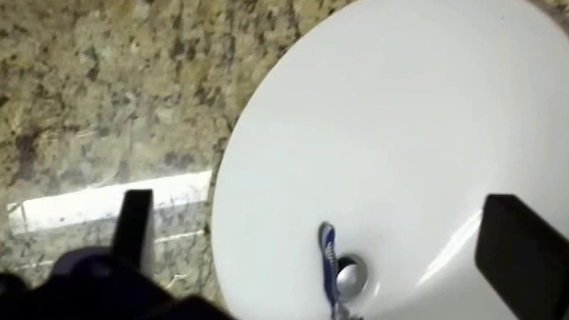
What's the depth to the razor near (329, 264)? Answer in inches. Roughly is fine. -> ~18 in
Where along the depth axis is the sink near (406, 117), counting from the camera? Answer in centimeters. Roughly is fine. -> ~48 cm
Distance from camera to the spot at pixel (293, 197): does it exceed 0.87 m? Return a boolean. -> false
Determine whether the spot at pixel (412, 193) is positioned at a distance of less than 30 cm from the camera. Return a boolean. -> false
